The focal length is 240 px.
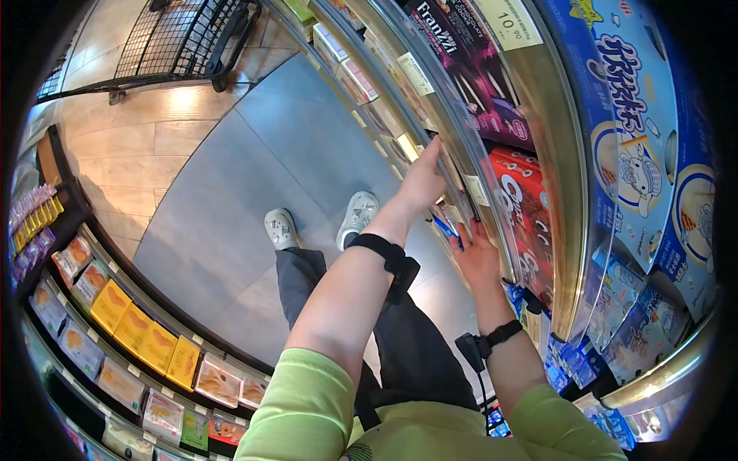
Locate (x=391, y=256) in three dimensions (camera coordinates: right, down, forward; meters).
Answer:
(0.024, 0.026, 0.274)

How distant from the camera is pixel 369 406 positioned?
336 mm

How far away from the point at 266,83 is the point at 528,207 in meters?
0.905

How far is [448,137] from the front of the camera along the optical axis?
0.334 metres

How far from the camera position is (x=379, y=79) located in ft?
1.372

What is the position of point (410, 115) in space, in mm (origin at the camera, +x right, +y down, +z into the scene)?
(82, -246, 441)

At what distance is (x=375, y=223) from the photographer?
11.56 inches

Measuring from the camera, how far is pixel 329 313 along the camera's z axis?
0.216 m

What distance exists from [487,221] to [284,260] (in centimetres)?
66.4

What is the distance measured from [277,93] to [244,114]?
0.491 ft

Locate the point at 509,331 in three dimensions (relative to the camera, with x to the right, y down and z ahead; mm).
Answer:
(226, 159, 313)

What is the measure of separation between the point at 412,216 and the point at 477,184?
0.447 feet

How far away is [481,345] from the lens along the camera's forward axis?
0.314m

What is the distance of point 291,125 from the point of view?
2.583 feet

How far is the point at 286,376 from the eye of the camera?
0.562ft

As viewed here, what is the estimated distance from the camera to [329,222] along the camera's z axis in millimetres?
998
